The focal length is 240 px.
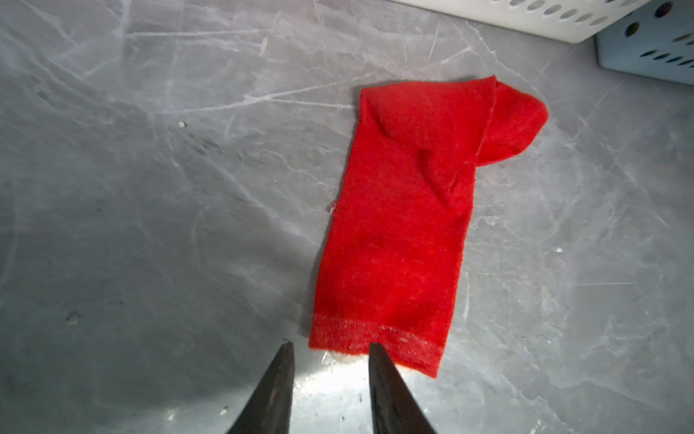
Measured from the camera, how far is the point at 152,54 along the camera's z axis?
122mm

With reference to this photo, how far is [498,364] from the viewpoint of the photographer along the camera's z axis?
156 mm

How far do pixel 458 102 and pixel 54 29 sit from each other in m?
0.21

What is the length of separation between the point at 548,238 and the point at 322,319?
17.3 centimetres

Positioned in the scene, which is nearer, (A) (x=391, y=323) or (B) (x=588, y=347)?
(A) (x=391, y=323)

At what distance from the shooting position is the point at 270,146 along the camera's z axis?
5.21 inches

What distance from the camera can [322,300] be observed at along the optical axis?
12.9cm

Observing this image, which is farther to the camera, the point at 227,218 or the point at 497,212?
the point at 497,212

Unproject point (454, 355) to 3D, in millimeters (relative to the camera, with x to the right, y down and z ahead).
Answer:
(73, 79, 149)

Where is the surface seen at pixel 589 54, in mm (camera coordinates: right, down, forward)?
(217, -131, 207)

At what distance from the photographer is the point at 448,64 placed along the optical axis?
168 mm

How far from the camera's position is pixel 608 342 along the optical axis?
0.18 meters

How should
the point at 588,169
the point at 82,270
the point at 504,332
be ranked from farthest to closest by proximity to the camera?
1. the point at 588,169
2. the point at 504,332
3. the point at 82,270

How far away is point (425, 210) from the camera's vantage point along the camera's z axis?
0.474 ft

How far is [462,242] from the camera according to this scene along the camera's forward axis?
14.7cm

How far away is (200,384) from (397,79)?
0.19m

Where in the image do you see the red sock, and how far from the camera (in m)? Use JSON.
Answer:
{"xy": [405, 225], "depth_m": 0.142}

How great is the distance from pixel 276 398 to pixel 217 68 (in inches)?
5.67
